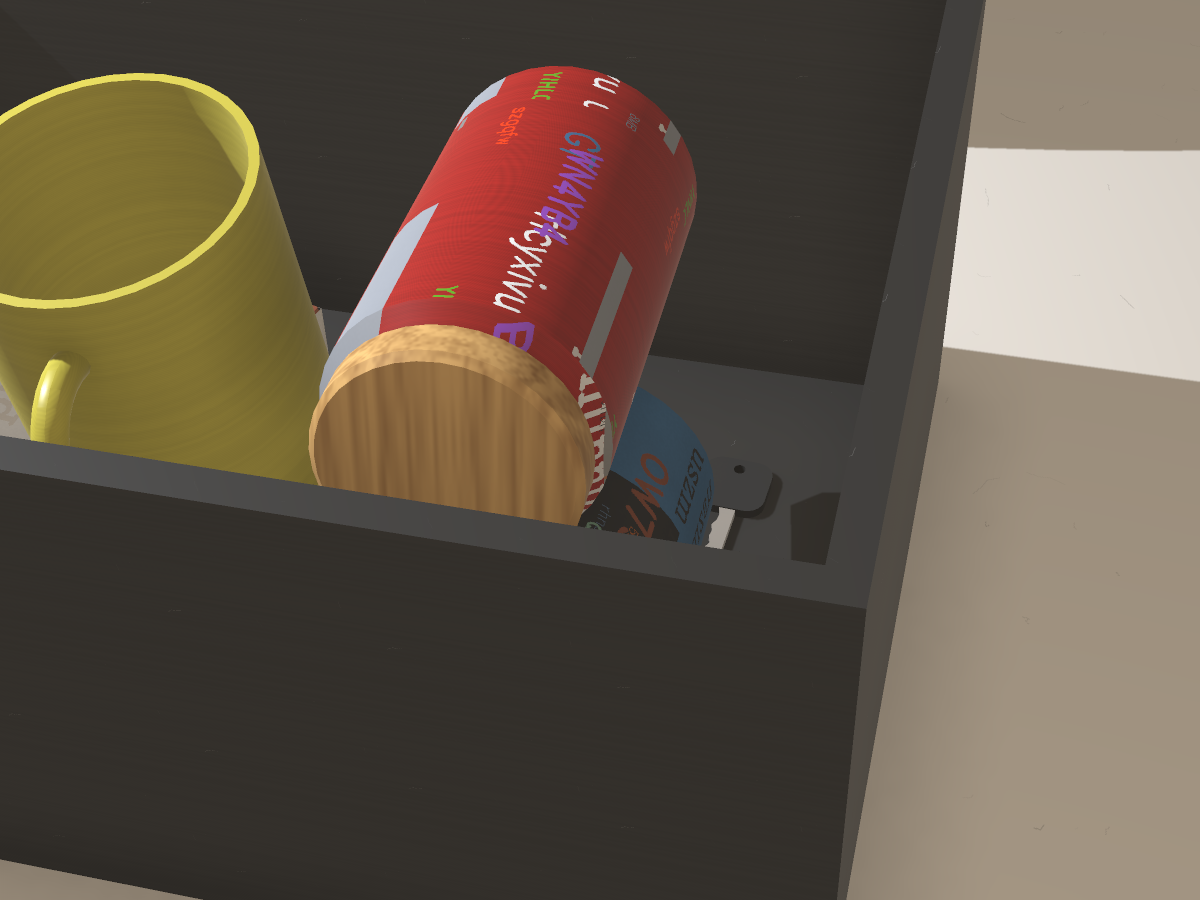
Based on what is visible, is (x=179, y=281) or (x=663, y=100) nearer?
(x=179, y=281)

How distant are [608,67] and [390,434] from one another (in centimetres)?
20.5

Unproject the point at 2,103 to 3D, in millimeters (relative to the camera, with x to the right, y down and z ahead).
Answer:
(-213, -123, 728)

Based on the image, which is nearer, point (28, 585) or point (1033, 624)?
point (28, 585)

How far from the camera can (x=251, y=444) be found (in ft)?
1.896

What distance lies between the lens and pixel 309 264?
74.8 centimetres

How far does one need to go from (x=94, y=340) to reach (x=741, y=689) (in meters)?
0.195

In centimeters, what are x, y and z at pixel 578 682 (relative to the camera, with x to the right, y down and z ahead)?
(-0.5, 5.4, 47.2)

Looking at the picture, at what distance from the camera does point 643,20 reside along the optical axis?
2.101ft

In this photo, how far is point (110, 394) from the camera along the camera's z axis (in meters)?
0.545

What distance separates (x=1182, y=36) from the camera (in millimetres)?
881

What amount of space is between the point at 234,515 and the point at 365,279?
0.975ft

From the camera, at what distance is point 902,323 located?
0.496 metres

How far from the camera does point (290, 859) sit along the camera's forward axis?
55.7 cm

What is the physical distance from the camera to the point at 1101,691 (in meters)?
0.629

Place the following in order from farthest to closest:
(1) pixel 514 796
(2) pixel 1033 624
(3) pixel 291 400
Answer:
(2) pixel 1033 624, (3) pixel 291 400, (1) pixel 514 796

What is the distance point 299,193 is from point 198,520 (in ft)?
0.927
